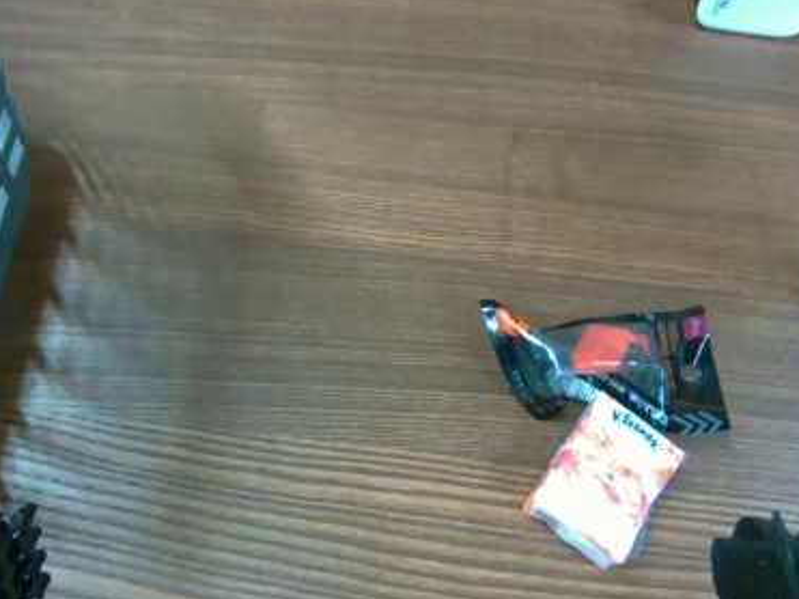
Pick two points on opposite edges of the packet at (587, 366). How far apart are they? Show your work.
Real size ≈ 12.5 cm
Endpoints: (500, 363), (715, 371)
Size in the image = √((715 - 500)² + (371 - 363)²) = 215 px
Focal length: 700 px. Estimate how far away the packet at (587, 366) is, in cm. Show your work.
Distance = focal length · real size / size in the image = 700 · 12.5 / 215 = 40.7 cm
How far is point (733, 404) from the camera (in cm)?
40.3
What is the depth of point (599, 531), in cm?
33.8
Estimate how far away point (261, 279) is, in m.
0.410
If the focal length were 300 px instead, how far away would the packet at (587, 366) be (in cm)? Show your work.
Distance = focal length · real size / size in the image = 300 · 12.5 / 215 = 17.4 cm
